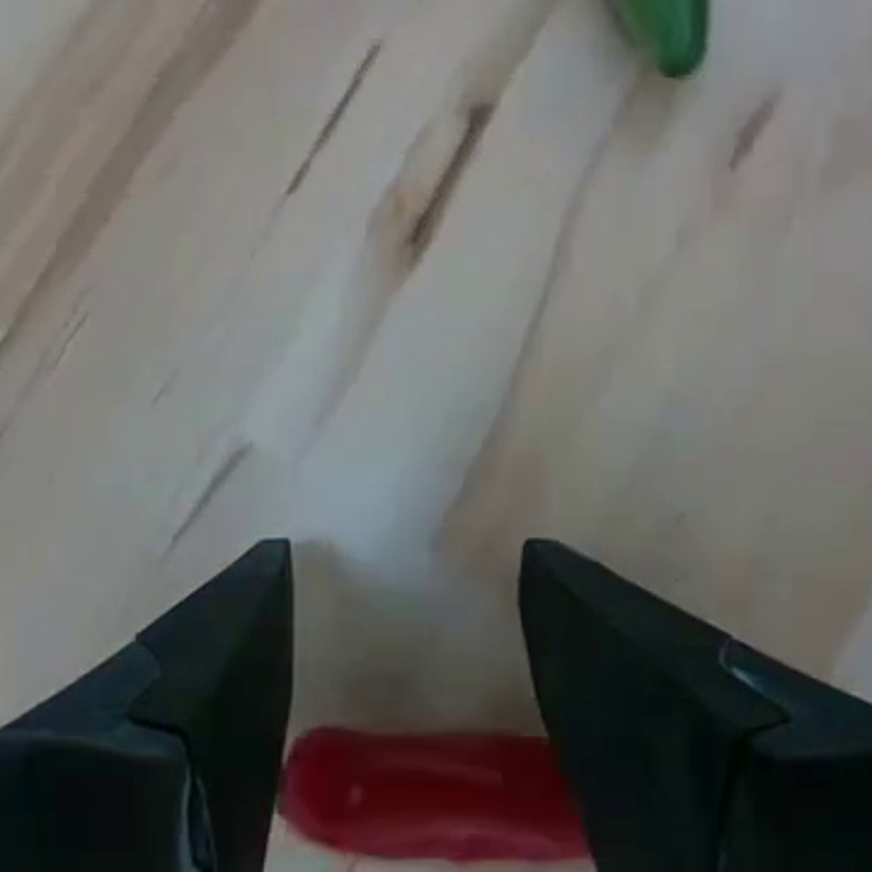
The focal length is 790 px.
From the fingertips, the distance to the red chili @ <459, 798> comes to 2.8 cm.
